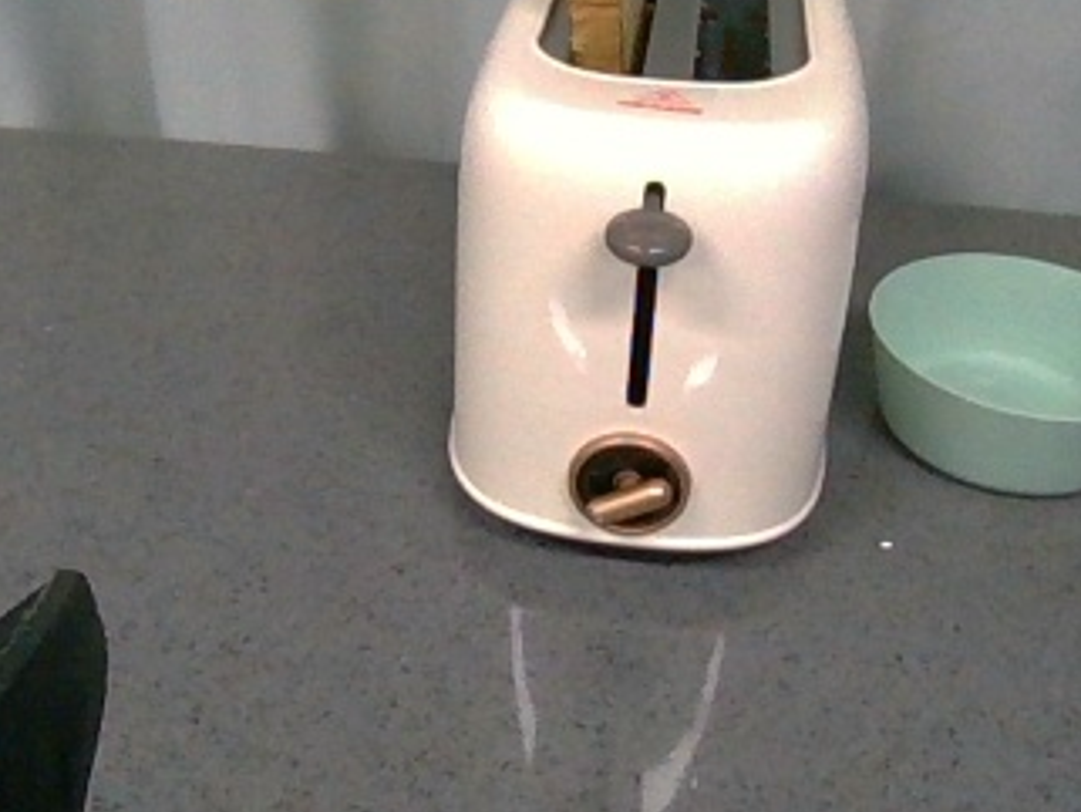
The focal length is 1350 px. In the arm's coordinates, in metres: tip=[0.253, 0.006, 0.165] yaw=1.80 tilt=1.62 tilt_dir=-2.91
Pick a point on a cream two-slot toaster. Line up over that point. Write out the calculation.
Cream two-slot toaster: pixel (654, 217)
Going straight down, the gripper lands: below the image
Error right in the image ≈ 0.035 m
Error up in the image ≈ 0.261 m
Image right, in the arm's axes = (cos(yaw), sin(yaw)) = (cos(1.80), sin(1.80)) = (-0.227, 0.974)
Image up, in the arm's axes = (-sin(yaw), cos(yaw)) = (-0.974, -0.227)
Move = error right × image right + error up × image up = 0.035 × (-0.227, 0.974) + 0.261 × (-0.974, -0.227) = (-0.262, -0.025) m
Target = tip + move = (0.253, 0.006) + (-0.262, -0.025) = (-0.009, -0.019) m
Distance to move = √((-0.262)² + (-0.025)²) = 0.263 m
Lined up already (within 0.02 m)? 0.263 ≥ 0.02, so no
